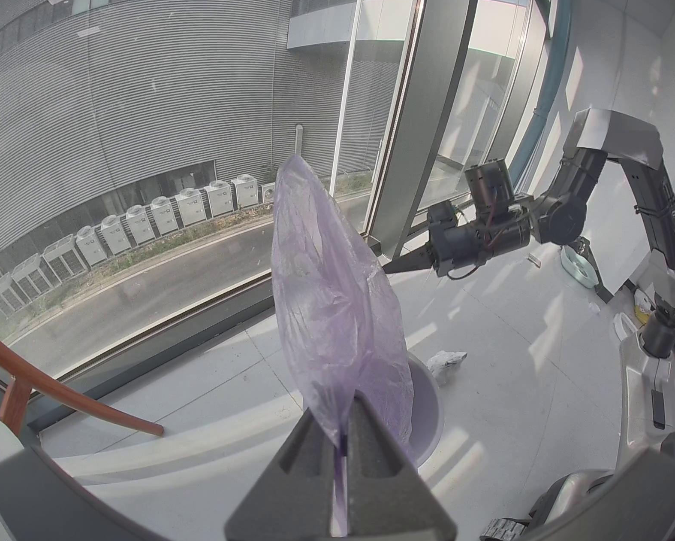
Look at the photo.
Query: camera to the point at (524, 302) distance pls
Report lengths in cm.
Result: About 88.5 cm from the camera.
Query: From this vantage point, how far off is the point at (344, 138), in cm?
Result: Looks like 59.2 cm.
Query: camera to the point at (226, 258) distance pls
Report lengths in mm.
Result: It's roughly 556 mm from the lens.
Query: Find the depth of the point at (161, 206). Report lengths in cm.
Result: I'd estimate 36.6 cm.
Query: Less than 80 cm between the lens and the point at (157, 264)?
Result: yes
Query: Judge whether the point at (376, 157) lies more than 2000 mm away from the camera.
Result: no
